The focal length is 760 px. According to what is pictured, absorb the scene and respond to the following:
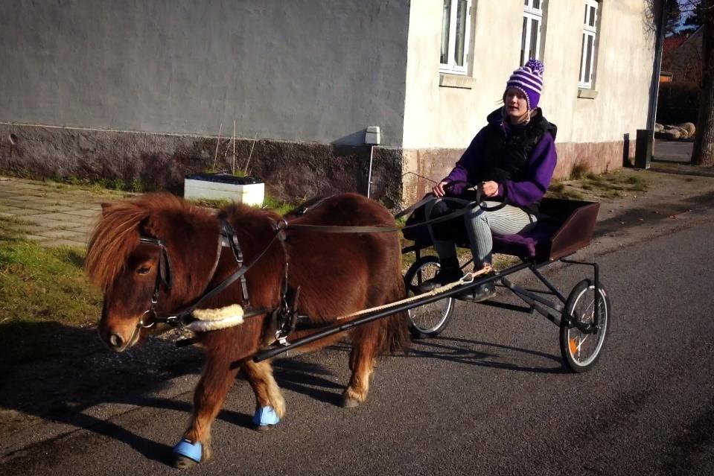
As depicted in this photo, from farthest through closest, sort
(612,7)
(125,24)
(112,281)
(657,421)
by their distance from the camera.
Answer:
(612,7) > (125,24) > (657,421) > (112,281)

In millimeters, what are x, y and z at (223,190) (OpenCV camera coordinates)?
(-1838, -657, 10484)

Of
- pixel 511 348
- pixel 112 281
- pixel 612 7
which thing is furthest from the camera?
pixel 612 7

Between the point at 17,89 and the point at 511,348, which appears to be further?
the point at 17,89

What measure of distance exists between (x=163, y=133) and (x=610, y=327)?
8192 mm

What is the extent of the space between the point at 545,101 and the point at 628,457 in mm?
11600

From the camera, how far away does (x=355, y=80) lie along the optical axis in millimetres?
10814

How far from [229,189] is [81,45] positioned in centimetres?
454

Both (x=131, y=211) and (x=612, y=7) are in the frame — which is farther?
(x=612, y=7)

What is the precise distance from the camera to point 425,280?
5801 millimetres

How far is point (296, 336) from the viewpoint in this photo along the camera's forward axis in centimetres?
419

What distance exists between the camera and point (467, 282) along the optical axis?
4996mm

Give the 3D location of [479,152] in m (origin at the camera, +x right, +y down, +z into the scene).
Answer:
(0.92, -0.64, 5.70)

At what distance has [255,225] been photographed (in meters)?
4.03

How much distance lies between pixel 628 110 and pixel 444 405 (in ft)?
53.5

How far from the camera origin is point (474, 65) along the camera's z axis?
1225 cm

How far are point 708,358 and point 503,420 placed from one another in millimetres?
2100

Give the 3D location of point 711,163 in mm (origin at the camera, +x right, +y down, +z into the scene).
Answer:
(9509, -1998, 20396)

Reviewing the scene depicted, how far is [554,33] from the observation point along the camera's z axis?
14652 mm

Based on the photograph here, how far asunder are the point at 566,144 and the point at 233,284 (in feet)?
43.3

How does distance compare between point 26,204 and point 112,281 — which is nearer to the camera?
point 112,281

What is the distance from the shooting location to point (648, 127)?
20.8m

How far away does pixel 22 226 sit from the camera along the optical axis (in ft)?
29.0
